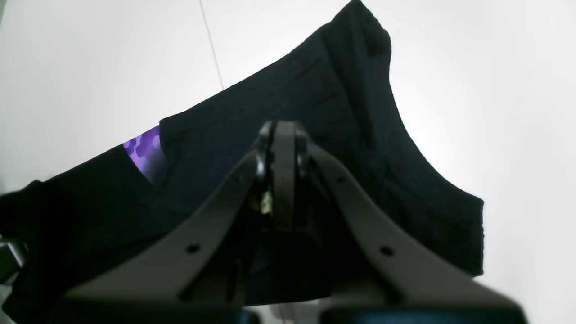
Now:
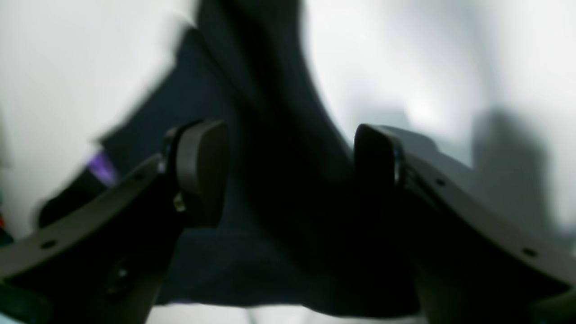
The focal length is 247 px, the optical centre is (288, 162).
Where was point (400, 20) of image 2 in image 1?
[458, 78]
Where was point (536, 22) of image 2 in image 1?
[532, 92]
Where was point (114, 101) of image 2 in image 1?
[186, 93]
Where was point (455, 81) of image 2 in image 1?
[490, 115]
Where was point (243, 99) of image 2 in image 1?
[348, 101]
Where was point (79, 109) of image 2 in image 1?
[132, 94]
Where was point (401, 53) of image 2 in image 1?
[458, 96]
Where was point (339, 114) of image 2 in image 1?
[413, 126]
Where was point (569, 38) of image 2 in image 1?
[549, 102]
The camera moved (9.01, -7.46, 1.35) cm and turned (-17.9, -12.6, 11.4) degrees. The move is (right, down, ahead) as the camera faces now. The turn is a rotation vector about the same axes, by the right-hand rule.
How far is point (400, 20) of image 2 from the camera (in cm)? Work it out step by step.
In image 1: (458, 78)
Lens distortion: small
Without the rotation = (458, 78) rotated by (17.9, 12.6, -11.4) degrees = (572, -117)
Shift in x = 572 - 400 = 172 px
Pixels from centre = 572 - 288 = 284 px
Depth = (focal length × move right - pixels from centre × move ahead) / shift = (247 × 9.01 - 284 × 1.35) / 172 = (2225.47 - 383.4) / 172 = 1842.07 / 172 = 10.7 cm
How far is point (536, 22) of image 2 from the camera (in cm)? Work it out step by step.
In image 1: (532, 92)
Lens distortion: too large to triangulate
Depth by eye ≈ 8.6 cm
